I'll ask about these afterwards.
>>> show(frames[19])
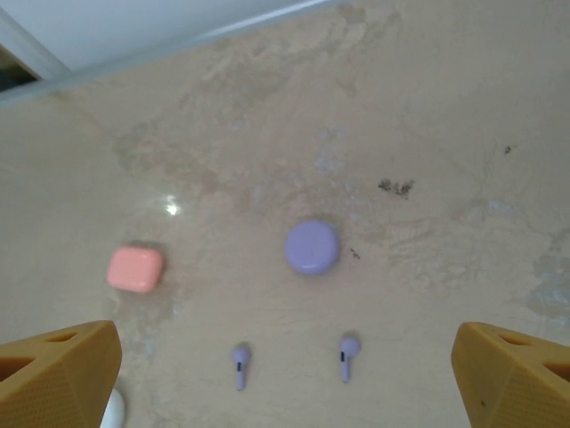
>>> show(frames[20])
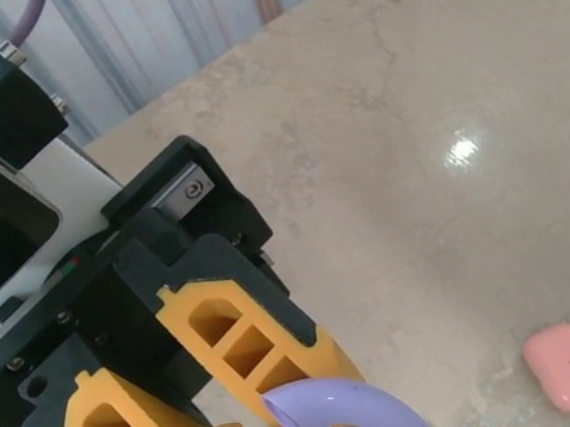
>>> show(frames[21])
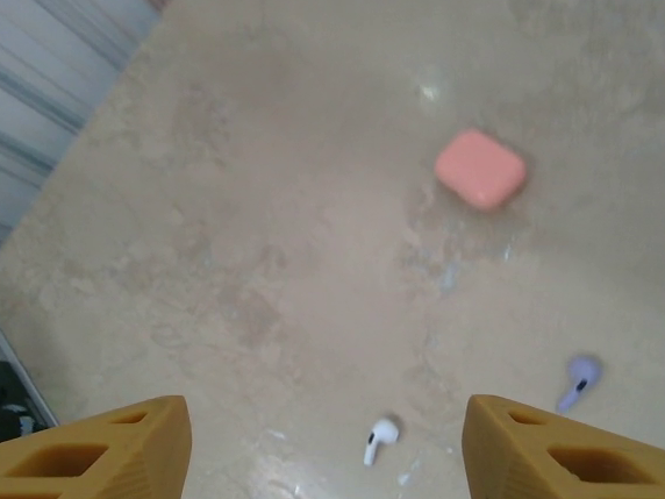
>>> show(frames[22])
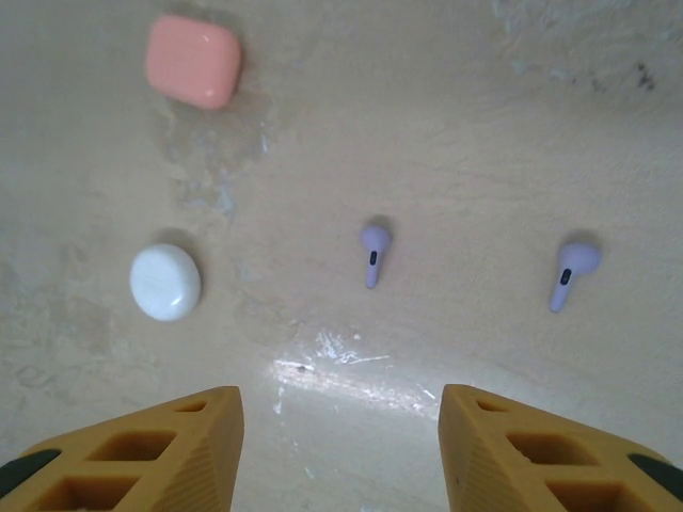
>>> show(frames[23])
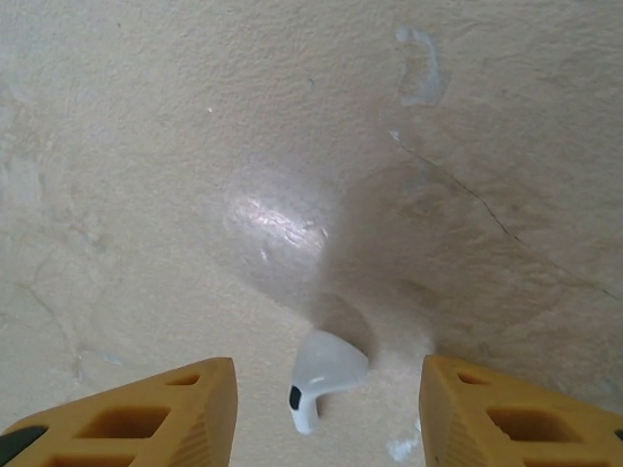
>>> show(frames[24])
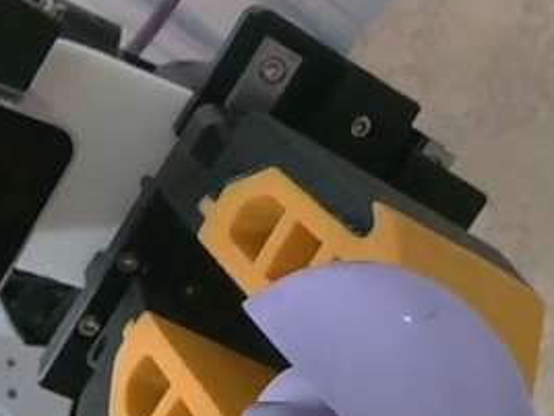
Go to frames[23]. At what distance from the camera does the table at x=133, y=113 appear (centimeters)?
11.3cm
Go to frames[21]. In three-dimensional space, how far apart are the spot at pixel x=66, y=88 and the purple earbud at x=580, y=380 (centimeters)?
70.5cm
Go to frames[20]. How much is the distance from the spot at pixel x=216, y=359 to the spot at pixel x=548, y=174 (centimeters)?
43.9cm
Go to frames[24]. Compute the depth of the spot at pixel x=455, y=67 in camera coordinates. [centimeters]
61.4cm
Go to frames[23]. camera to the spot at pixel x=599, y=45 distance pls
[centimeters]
6.7cm
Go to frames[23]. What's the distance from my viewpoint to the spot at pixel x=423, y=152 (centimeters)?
8.4cm
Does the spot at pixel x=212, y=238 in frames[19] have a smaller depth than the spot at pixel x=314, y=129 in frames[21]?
yes
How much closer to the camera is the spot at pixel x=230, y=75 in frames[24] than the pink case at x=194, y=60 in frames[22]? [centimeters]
5.7cm
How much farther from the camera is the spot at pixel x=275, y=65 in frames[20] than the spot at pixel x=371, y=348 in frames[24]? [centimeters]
56.6cm
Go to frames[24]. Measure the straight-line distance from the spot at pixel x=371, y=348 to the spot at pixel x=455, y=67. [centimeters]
55.2cm
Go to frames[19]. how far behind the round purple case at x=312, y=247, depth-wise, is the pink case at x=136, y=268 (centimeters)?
4.6cm
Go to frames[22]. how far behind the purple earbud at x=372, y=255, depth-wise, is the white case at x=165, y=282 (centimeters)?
4.9cm
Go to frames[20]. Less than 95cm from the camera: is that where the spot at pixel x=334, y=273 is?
yes
